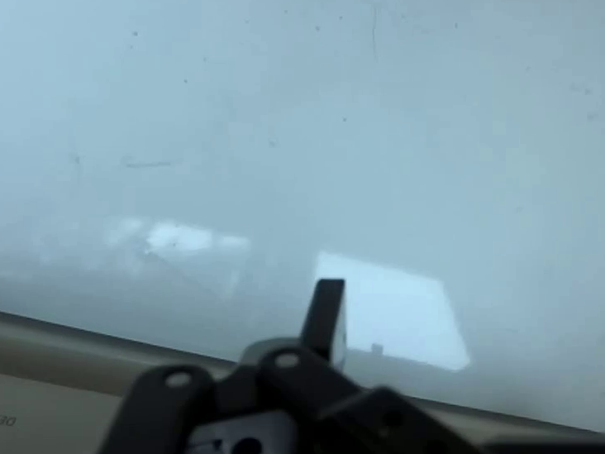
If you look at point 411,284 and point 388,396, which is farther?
point 411,284

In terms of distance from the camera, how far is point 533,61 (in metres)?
0.354

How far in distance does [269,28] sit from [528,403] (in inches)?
12.26

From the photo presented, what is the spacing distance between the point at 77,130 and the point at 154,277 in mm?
102

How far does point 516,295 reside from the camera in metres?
0.399

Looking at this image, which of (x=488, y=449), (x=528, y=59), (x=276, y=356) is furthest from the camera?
(x=528, y=59)

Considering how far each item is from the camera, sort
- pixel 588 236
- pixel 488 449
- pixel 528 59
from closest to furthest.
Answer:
pixel 488 449
pixel 528 59
pixel 588 236

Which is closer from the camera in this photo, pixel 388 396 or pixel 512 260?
pixel 388 396

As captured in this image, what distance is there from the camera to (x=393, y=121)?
0.370 meters

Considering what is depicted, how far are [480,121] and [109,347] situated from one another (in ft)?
0.942

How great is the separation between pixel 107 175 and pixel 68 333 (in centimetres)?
11.5

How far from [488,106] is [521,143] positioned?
0.032 meters

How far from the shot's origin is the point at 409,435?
3.39 inches

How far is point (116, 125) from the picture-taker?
384mm

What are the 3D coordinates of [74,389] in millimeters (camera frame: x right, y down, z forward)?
(-142, 103, 408)

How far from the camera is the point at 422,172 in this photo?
14.89 inches

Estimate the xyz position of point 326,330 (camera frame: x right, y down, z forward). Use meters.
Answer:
(0.005, 0.022, 0.130)

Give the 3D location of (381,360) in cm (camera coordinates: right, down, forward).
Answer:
(5.6, 9.4, 42.0)

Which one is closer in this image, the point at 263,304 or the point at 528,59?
the point at 528,59

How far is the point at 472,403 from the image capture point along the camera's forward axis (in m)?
0.426

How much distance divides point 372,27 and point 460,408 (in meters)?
0.271

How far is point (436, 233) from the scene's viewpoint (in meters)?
0.389

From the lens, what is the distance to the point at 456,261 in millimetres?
394
